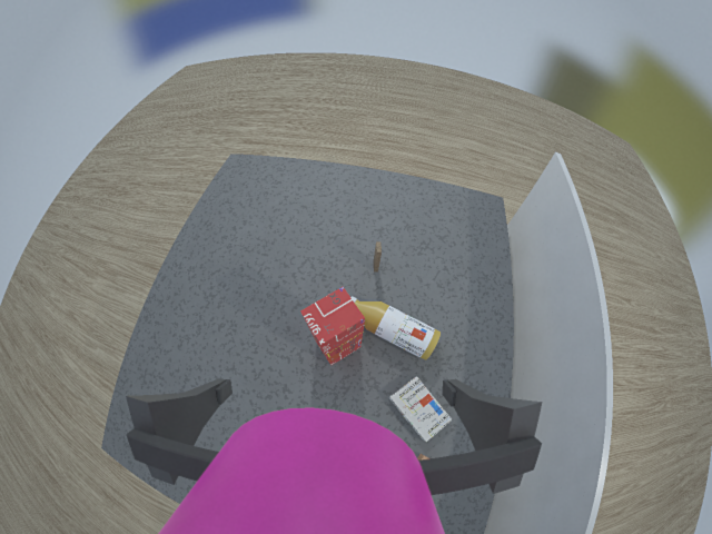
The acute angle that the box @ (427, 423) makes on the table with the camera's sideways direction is 54 degrees.
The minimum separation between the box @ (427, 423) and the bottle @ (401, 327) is 3.9 centimetres.
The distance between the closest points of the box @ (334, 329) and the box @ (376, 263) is 15.2 centimetres.
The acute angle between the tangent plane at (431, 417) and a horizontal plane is 0 degrees.
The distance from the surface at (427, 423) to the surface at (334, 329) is 30.3 centimetres.
